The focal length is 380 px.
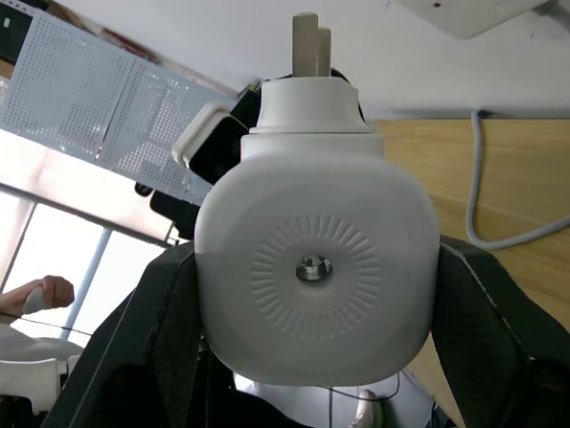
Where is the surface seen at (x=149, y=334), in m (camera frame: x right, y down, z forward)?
(-0.022, 0.020, 0.061)

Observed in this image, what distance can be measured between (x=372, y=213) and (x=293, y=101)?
33 mm

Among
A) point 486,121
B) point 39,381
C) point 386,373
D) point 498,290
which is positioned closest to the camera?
point 498,290

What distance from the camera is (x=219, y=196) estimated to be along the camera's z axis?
3.29 inches

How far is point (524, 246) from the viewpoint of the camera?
1.110ft

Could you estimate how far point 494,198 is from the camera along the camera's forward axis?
38.9 cm

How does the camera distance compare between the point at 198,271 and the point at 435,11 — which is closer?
the point at 198,271

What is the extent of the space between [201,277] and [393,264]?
0.146 ft

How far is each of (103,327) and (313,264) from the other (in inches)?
1.85

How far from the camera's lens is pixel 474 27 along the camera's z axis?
0.690 feet

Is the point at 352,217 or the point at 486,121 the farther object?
the point at 486,121

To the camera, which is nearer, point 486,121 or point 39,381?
point 39,381

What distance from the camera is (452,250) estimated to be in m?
0.09

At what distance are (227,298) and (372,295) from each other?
3.4 cm

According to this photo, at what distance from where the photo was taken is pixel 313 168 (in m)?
0.08

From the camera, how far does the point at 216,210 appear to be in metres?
0.08

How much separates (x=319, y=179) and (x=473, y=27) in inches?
7.55

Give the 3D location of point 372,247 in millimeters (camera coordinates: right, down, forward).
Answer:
(20, 8, 85)

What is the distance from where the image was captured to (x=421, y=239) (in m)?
0.08

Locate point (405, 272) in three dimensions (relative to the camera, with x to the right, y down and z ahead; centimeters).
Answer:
(2.7, 1.3, 8.5)

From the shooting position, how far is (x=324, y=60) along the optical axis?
0.329 feet

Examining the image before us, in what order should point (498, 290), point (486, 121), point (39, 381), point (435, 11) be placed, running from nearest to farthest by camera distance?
point (498, 290)
point (435, 11)
point (39, 381)
point (486, 121)
